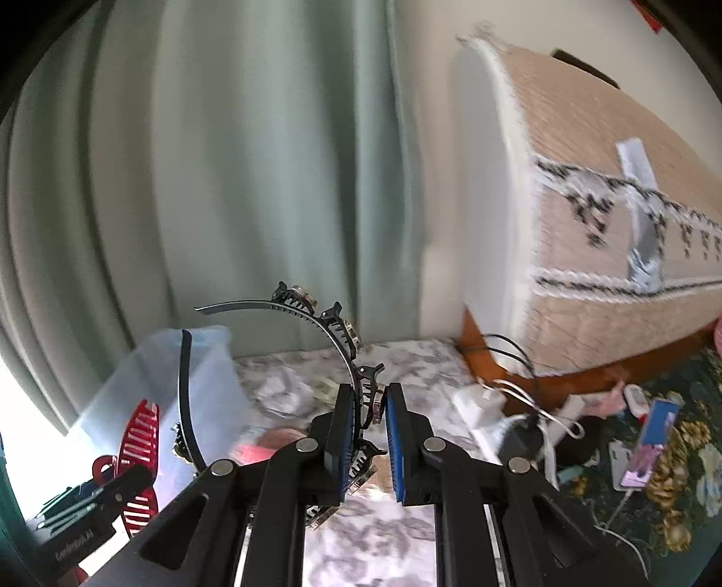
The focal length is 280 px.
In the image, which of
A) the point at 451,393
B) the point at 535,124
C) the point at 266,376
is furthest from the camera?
the point at 266,376

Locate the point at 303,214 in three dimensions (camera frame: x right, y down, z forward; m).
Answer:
(-0.094, -0.157, 0.394)

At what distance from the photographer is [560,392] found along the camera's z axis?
1.332ft

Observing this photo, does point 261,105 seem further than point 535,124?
Yes

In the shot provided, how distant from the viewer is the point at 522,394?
0.931 feet

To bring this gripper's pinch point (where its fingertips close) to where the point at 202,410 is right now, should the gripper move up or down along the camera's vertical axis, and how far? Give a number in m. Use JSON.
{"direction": "down", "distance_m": 0.086}

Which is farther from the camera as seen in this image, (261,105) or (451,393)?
(451,393)

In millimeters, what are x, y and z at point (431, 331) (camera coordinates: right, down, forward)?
(140, 28, 578)

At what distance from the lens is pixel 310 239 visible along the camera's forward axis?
1.374 feet

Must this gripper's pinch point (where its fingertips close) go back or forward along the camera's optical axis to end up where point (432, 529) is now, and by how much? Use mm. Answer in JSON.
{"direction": "forward", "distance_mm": 123}

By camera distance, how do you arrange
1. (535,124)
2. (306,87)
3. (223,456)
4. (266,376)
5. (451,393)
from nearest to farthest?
(535,124)
(306,87)
(223,456)
(451,393)
(266,376)

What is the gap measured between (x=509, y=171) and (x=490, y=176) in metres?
0.053

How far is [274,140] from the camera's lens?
0.328 m

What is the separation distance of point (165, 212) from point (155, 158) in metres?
0.101

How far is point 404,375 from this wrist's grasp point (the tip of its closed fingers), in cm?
37.9

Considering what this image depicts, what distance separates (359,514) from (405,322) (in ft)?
1.239

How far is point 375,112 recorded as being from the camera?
311mm

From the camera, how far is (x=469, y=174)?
37.6 cm

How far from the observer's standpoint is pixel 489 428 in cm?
34.0

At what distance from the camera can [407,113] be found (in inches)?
12.48

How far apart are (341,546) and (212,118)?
24.19 inches

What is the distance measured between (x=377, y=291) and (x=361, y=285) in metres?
0.034

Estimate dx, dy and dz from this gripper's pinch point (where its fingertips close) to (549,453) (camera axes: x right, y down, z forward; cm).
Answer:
(20.3, 11.3, 10.1)

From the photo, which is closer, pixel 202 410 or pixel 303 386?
pixel 202 410

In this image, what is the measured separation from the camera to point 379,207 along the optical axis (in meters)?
0.397

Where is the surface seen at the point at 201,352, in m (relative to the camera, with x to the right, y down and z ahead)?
(-0.283, 0.059, 0.415)

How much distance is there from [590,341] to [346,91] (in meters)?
0.510
